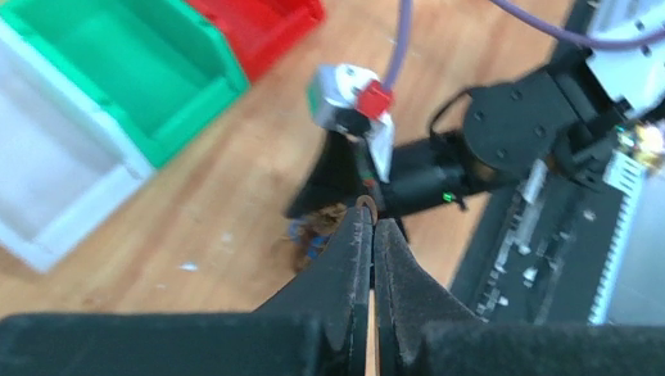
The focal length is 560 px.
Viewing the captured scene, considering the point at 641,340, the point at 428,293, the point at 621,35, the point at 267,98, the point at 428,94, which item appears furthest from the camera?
the point at 428,94

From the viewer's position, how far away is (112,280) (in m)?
0.500

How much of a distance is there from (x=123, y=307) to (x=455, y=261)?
314 mm

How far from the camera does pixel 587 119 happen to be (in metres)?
0.376

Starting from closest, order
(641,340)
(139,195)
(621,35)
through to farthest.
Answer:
(641,340) < (621,35) < (139,195)

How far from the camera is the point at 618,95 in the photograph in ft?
1.196

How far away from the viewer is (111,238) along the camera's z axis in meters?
0.511

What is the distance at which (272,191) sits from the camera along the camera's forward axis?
55.2 centimetres

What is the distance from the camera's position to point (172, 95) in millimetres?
559

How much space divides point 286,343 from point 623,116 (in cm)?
39.6

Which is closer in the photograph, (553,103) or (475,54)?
(553,103)

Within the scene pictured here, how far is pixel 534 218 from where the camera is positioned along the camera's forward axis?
1.969 ft

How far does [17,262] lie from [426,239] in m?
0.371

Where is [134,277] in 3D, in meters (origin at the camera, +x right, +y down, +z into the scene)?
(-0.173, 0.078, 0.505)

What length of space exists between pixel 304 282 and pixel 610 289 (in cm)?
59.0

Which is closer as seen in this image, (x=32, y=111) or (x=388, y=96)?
(x=388, y=96)

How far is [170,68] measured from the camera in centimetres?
56.7

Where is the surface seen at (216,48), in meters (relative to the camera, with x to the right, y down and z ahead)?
(-0.105, -0.128, 0.509)

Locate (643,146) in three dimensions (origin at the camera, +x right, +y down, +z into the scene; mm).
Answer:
(382, -50, 649)

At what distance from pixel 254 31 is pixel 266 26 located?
1.5cm

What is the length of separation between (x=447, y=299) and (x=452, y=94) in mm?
570

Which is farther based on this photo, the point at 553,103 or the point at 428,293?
the point at 553,103

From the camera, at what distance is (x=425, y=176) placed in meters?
0.402
